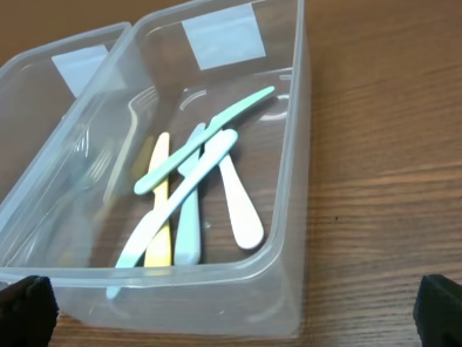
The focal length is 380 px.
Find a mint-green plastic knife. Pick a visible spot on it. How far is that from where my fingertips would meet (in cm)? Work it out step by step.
Where the fingertips would meet: at (230, 291), depth ≈ 9.5 cm
Mint-green plastic knife: at (149, 181), depth ≈ 35.6 cm
Forward = object depth - fingertip depth = 35.6 - 9.5 = 26.1 cm
Right of the fingertips ≈ -7.6 cm
Down from the fingertips ≈ -0.8 cm
Distance = √(forward² + right² + down²) = √(26.1² + (-7.6)² + (-0.8)²) = 27.2 cm
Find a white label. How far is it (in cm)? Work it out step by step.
Location: (223, 32)
Opposite edges: (191, 47), (259, 28)
Size in the image = √((259 - 191)² + (47 - 28)²) = 71 px
Actual size ≈ 8.1 cm
Distance from the camera = focal length · actual size / size in the image = 380 · 8.1 / 71 = 43.4 cm
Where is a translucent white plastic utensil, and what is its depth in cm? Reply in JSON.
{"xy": [142, 236], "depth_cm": 30.7}
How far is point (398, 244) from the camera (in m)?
0.244
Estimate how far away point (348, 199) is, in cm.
28.2
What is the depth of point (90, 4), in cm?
61.4
